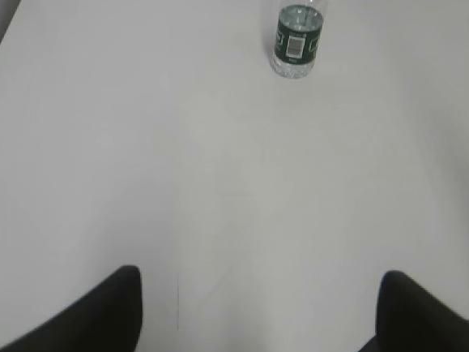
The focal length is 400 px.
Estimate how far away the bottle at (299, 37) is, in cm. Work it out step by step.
Physical size ~ 5.6 cm
Endpoints: (276, 34), (319, 41)
Size in pixels = sqrt((319 - 276)**2 + (41 - 34)**2) = 44 px
Depth = focal length * physical size / size in pixels = 400 * 5.6 / 44 = 50.9 cm
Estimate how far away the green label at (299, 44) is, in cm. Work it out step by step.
Physical size ~ 5.5 cm
Endpoints: (276, 41), (317, 47)
Size in pixels = sqrt((317 - 276)**2 + (47 - 41)**2) = 41 px
Depth = focal length * physical size / size in pixels = 400 * 5.5 / 41 = 53.7 cm
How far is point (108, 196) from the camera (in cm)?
42.1
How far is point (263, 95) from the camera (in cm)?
53.1
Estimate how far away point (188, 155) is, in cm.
46.1
